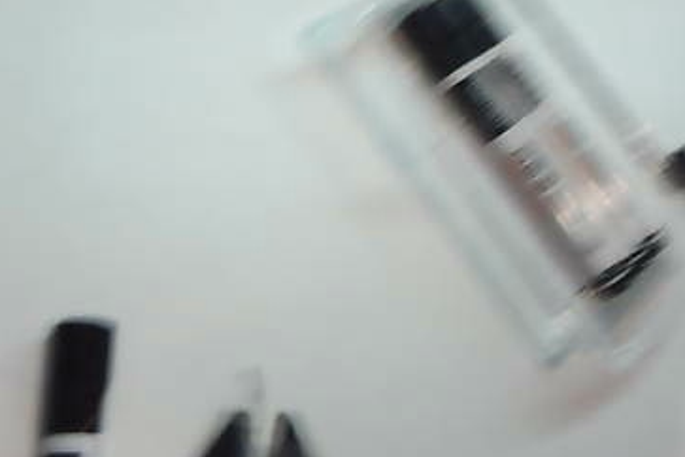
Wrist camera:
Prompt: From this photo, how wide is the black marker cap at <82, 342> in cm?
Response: 1.7 cm.

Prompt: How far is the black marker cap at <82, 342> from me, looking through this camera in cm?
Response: 25.2 cm.

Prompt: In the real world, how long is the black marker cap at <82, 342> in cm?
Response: 3.0 cm.

